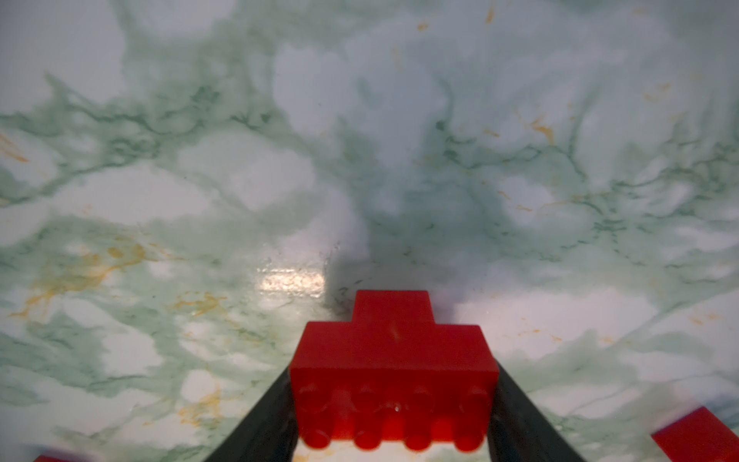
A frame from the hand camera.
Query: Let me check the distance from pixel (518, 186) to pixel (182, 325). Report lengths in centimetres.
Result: That's roughly 15.4 cm.
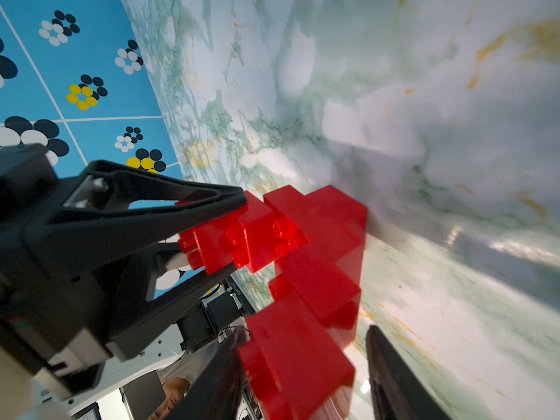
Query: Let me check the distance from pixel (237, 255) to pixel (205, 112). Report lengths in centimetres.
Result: That's roughly 20.5 cm.
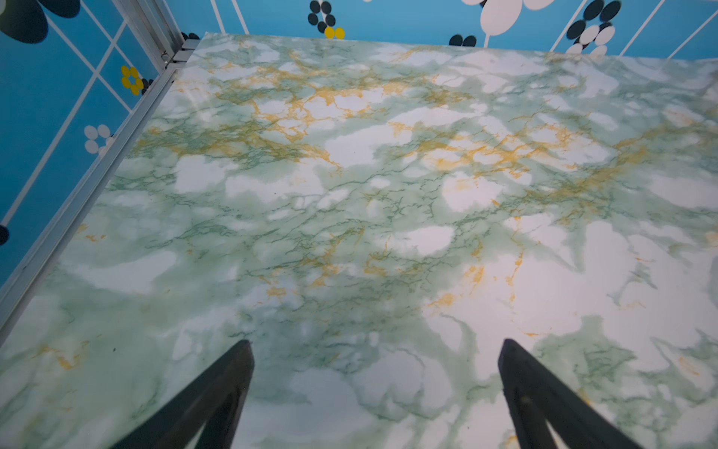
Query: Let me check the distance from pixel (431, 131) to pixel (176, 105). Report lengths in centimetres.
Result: That's roughly 28.9 cm.
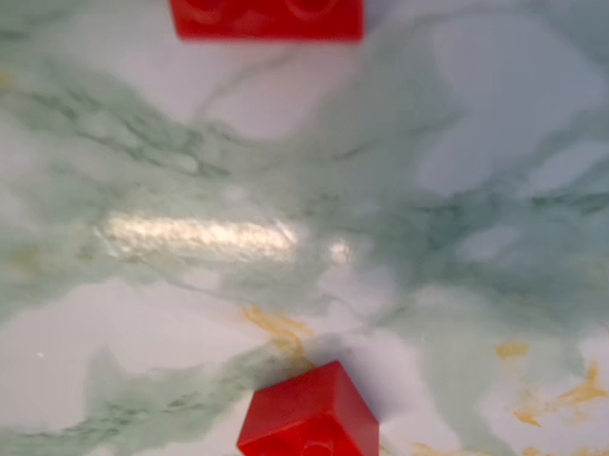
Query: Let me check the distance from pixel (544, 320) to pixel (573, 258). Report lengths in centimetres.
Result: That's roughly 1.9 cm.
